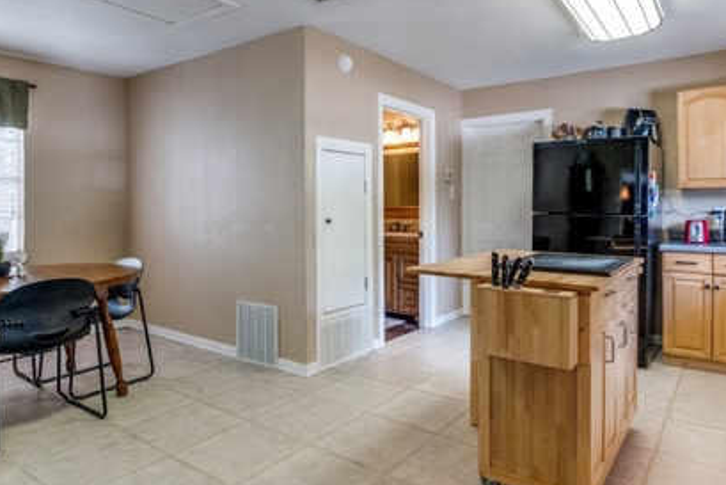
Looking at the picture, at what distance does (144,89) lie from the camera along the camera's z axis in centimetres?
497

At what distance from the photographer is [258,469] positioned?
2426 millimetres

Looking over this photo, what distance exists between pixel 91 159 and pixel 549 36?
14.4 feet

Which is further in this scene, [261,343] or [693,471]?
[261,343]

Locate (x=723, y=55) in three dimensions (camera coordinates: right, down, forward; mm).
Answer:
(2990, -1549, 3934)

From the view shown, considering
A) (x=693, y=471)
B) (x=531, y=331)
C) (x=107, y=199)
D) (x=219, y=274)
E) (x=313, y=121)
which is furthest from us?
(x=107, y=199)

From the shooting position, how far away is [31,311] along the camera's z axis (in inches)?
110

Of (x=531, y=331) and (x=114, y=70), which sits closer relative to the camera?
(x=531, y=331)

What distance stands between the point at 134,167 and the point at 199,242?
53.4 inches

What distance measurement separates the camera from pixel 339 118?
3888mm

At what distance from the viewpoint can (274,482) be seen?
2315 millimetres

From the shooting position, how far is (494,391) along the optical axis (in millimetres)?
2094

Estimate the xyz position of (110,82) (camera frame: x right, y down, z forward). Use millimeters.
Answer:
(-2579, -1648, 5074)

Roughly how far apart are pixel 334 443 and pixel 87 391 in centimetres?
190

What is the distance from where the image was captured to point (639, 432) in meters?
2.71

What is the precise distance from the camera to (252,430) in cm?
283

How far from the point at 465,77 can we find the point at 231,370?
350cm

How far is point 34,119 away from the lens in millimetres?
4552

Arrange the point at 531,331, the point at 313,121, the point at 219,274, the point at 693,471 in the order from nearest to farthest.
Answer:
the point at 531,331 → the point at 693,471 → the point at 313,121 → the point at 219,274

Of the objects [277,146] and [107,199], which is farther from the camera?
[107,199]

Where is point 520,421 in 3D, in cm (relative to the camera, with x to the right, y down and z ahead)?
(65, 73, 205)

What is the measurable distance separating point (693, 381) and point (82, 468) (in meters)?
3.79

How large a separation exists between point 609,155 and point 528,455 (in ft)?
8.53
